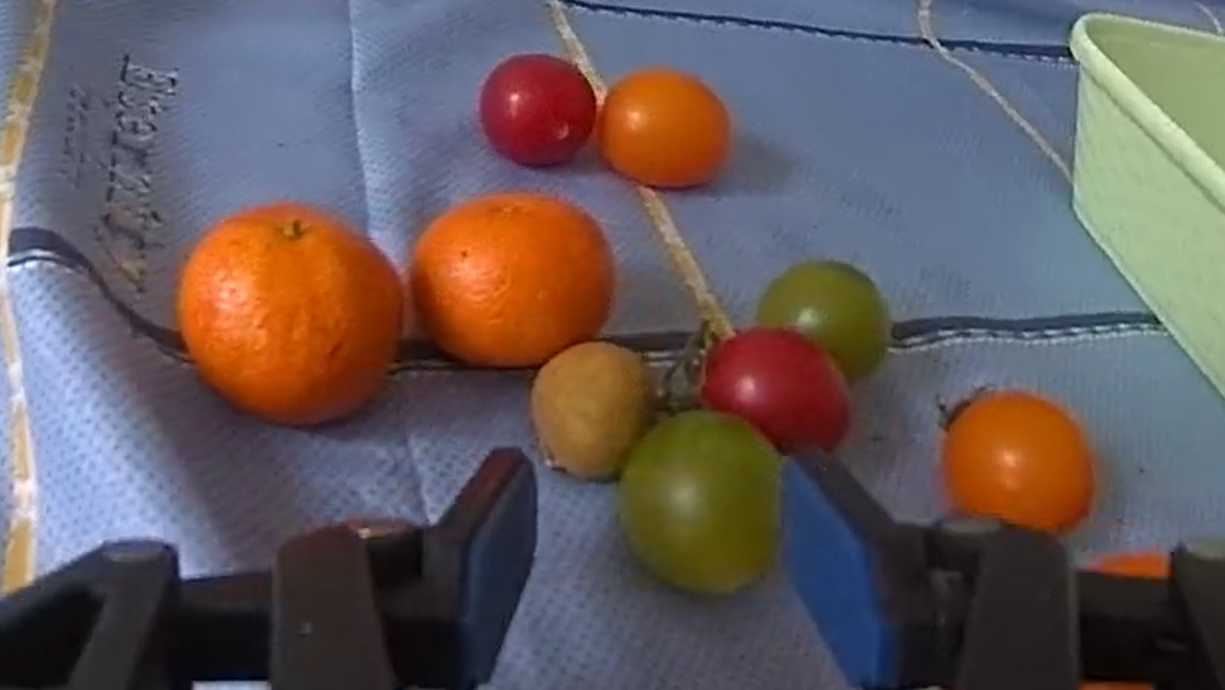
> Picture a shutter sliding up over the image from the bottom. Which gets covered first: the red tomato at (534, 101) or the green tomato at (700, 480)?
the green tomato
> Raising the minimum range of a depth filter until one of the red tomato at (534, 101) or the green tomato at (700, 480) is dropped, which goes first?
the green tomato
